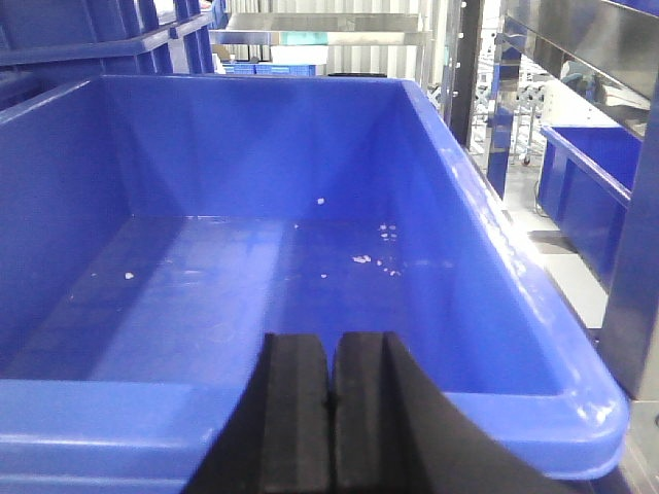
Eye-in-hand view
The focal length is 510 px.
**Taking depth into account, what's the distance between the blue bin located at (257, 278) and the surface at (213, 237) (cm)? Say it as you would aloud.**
ten centimetres

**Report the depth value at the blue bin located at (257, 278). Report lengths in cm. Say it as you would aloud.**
fifty centimetres

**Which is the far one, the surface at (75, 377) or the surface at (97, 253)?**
the surface at (97, 253)

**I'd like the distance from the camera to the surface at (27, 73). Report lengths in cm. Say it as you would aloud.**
fifty-five centimetres

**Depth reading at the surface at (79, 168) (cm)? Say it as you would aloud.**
fifty centimetres

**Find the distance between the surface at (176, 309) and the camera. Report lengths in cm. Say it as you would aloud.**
forty-six centimetres

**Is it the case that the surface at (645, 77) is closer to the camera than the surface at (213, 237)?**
yes

